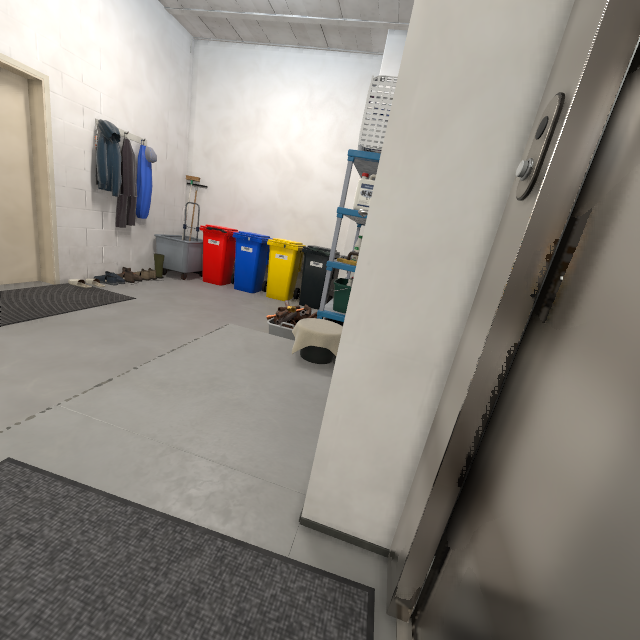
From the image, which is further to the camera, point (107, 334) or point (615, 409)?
point (107, 334)

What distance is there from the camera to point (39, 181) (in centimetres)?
294.9

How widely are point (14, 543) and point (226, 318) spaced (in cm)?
252.9

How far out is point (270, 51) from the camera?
403.3cm

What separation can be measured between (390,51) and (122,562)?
14.886 feet

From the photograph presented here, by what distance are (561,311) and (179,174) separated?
17.234ft

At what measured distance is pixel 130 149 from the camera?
3.585 m

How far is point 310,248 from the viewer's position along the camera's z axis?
4.025 metres

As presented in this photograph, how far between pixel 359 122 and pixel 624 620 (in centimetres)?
468.6

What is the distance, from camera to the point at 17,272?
3002mm

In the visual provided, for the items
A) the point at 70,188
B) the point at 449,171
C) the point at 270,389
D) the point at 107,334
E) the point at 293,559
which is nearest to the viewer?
the point at 449,171

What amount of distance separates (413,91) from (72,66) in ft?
12.889

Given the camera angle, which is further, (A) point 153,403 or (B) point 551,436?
(A) point 153,403

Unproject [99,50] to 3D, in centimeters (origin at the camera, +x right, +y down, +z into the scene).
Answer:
(-223.6, -273.2, 309.2)

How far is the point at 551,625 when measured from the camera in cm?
32.8

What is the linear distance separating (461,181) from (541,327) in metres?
0.340

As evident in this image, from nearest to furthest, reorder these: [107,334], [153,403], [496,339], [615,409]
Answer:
1. [615,409]
2. [496,339]
3. [153,403]
4. [107,334]

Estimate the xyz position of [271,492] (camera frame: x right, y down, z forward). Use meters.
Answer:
(-0.166, 0.589, 1.041)

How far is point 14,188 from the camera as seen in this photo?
9.251 feet

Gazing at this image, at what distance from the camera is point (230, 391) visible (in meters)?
1.583

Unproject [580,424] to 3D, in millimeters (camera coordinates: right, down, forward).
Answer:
(307, 123, 359)

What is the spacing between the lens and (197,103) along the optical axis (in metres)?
4.413

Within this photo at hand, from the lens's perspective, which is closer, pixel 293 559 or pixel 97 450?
pixel 293 559
